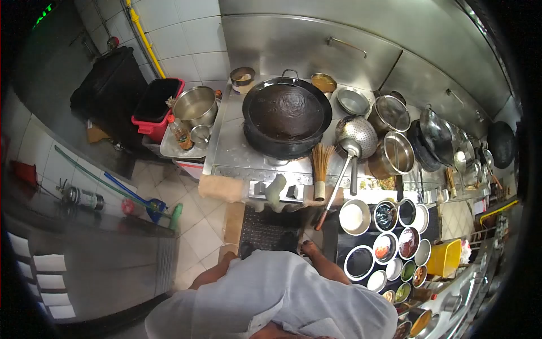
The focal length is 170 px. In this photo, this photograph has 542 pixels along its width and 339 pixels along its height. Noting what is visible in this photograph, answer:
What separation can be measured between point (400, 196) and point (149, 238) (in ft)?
5.40

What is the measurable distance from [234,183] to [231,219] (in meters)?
0.81

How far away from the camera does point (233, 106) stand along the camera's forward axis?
1.03 metres

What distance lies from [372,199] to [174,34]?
63.63 inches

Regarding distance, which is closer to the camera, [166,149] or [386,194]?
[386,194]

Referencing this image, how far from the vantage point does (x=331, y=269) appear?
454 millimetres

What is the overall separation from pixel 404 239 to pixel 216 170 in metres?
1.05

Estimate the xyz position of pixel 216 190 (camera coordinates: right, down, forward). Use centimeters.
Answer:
(-21.7, 13.5, 77.7)

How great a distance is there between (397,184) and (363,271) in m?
0.56

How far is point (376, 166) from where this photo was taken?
31.12 inches

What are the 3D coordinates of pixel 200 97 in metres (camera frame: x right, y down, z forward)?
(-0.396, -0.400, 0.988)

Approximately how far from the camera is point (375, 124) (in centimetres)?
82.5

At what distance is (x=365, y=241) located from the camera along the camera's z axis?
635 mm

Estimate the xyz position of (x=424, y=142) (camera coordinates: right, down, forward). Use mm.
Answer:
(1129, -127, 816)

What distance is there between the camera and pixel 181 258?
1221 mm

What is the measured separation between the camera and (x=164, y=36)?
0.84 m

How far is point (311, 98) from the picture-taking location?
87.1 centimetres

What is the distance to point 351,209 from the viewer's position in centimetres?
71.4

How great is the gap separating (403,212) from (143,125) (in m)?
1.60
